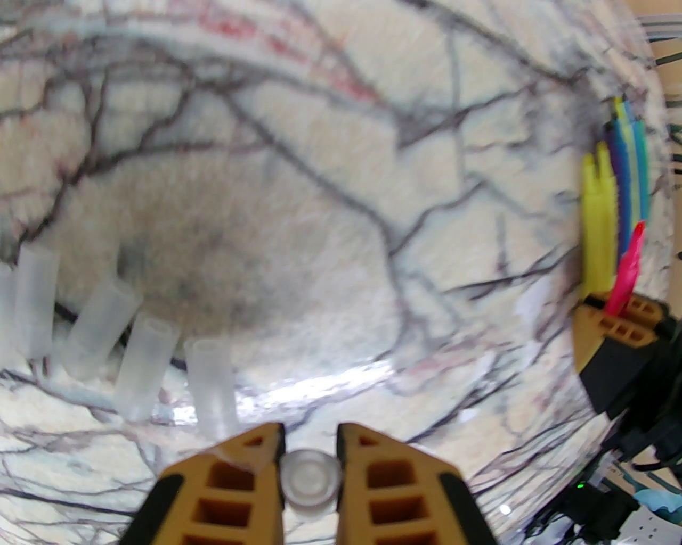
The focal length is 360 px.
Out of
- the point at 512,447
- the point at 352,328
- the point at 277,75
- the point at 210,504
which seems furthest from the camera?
the point at 512,447

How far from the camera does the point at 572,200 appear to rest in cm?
17.2

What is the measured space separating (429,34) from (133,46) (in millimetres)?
118

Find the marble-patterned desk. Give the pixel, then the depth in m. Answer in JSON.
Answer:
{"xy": [320, 213], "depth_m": 0.121}

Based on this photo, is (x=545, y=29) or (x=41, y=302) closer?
(x=41, y=302)

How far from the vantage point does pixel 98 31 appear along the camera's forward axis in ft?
0.273

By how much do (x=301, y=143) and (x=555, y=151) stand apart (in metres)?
0.155

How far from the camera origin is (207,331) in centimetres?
11.6

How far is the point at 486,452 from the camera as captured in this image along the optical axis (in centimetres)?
18.8

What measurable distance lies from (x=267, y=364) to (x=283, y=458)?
0.181ft

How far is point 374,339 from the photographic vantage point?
138 mm

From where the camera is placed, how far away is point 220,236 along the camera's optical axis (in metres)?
0.112

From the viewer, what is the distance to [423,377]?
0.495 ft

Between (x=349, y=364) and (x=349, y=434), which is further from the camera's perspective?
(x=349, y=364)

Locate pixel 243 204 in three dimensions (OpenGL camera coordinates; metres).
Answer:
(-0.021, 0.018, -0.112)

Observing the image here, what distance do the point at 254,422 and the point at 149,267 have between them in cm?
7.1

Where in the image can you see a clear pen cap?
(311, 482)

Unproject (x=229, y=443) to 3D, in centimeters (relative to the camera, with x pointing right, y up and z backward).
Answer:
(-1.9, -4.3, -7.5)

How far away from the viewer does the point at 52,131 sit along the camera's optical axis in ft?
0.282
